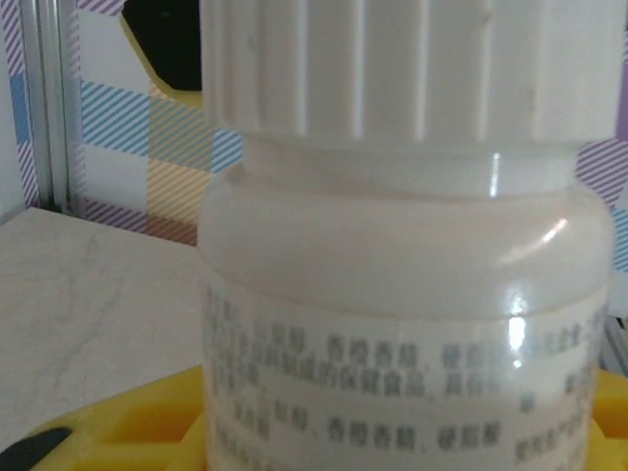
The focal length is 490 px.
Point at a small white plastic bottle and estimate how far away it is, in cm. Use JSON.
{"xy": [412, 65], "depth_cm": 4.4}
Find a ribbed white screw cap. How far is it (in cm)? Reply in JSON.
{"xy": [452, 30], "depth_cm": 4.4}
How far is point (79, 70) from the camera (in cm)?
61.5
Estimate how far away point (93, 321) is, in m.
0.486
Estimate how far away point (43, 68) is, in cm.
58.6
